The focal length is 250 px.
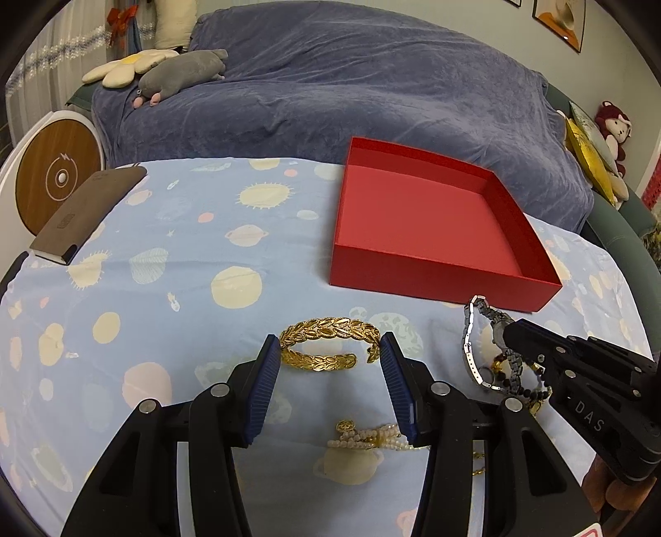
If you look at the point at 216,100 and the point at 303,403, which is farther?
the point at 216,100

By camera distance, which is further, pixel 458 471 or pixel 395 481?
pixel 395 481

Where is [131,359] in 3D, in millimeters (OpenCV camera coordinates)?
(-160, 66, 150)

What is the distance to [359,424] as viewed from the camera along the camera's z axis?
0.150 meters

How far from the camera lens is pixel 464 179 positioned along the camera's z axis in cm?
35.3

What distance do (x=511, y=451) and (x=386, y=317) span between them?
0.164m

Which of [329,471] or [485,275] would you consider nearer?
[329,471]

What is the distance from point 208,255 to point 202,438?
0.204 meters

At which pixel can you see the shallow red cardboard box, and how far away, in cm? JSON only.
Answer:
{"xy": [434, 264], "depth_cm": 18.6}

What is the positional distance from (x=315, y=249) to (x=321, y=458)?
7.15 inches

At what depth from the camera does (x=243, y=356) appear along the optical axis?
0.171 m

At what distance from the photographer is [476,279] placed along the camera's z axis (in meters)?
0.192

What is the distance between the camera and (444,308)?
0.218 m

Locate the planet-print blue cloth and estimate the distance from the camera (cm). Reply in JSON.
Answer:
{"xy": [174, 256], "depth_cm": 21.8}

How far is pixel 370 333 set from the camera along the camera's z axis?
12.5cm

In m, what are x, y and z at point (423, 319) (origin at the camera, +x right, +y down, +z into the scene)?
(0.079, 0.036, 0.209)

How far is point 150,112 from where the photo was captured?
618 millimetres

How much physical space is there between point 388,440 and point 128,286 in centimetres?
25.8

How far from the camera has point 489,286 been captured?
197 mm
